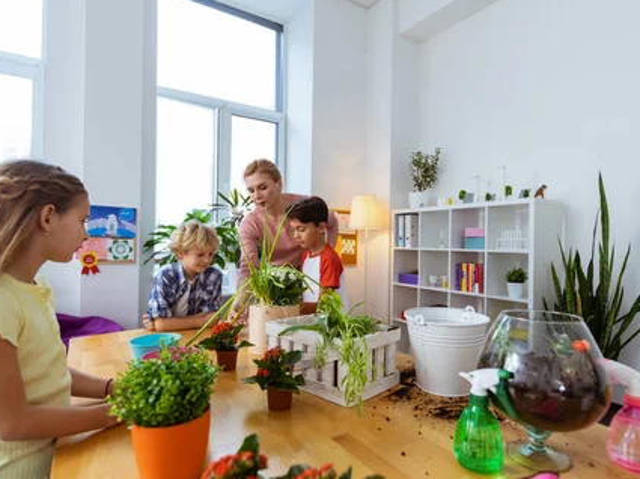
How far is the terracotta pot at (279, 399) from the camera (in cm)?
95.1
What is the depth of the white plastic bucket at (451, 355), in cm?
104.7
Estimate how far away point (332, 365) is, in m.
1.064
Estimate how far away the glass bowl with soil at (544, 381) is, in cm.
71.5
